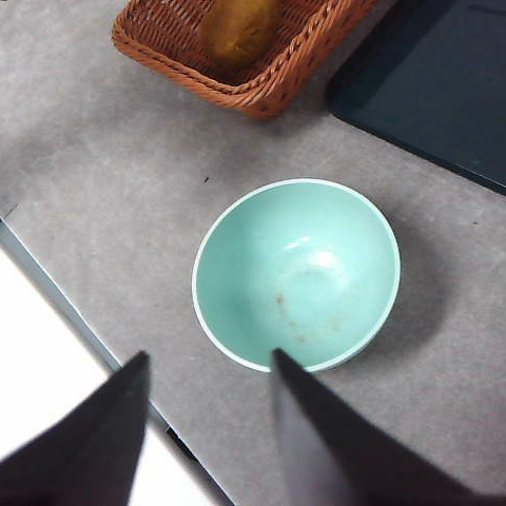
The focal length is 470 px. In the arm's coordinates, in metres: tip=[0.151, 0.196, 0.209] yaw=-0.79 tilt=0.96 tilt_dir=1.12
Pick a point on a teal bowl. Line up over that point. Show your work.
Teal bowl: pixel (296, 273)
Spot straight below the gripper: (348, 451)
Gap right in the picture ≈ -0.017 m
Gap up in the picture ≈ 0.113 m
Picture right, in the arm's axes = (cos(yaw), sin(yaw)) = (cos(-0.79), sin(-0.79)) = (0.704, -0.710)
Picture up, in the arm's axes = (-sin(yaw), cos(yaw)) = (0.710, 0.704)
Move = gap right × picture right + gap up × picture up = -0.017 × (0.704, -0.710) + 0.113 × (0.710, 0.704) = (0.068, 0.092) m
New position = tip + move = (0.151, 0.196) + (0.068, 0.092) = (0.219, 0.288) m
Length of the move = √(0.068² + 0.092²) = 0.114 m
Lined up to begin with (within 0.02 m)? 0.114 ≥ 0.02, so no
